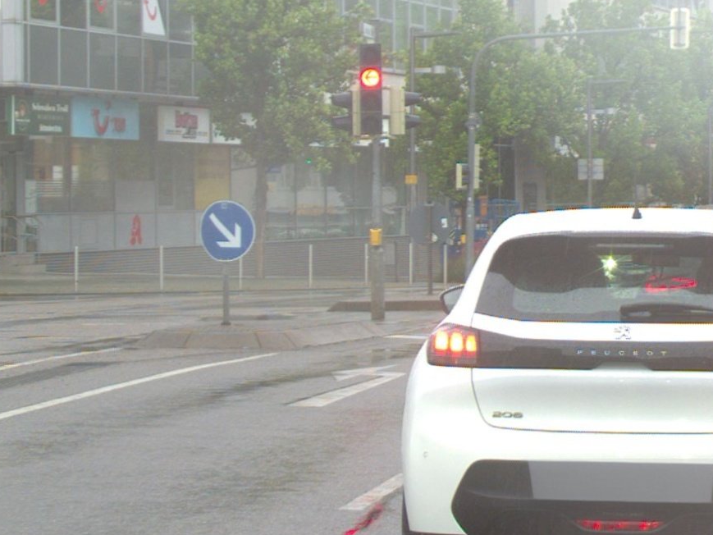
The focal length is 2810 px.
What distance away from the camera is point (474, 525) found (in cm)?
994

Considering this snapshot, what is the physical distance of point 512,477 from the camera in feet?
32.6

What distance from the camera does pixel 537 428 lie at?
9.98 m

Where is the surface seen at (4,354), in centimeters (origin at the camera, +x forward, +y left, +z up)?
(2472, 308, -76)

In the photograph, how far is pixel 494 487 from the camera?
9.95 m

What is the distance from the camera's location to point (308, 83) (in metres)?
68.7

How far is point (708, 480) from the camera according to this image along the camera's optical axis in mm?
9732

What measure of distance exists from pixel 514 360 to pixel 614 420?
1.36ft

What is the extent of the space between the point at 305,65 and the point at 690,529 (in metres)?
59.4

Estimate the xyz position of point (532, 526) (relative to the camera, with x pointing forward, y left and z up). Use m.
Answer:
(9.85, -0.62, -0.90)

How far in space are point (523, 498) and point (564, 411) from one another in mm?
338

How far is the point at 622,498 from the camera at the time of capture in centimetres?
981

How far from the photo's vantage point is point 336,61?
68.9 meters

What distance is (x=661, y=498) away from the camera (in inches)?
385

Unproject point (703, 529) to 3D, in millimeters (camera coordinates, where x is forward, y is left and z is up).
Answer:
(9716, -1201, -901)

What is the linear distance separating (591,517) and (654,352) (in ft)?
2.02
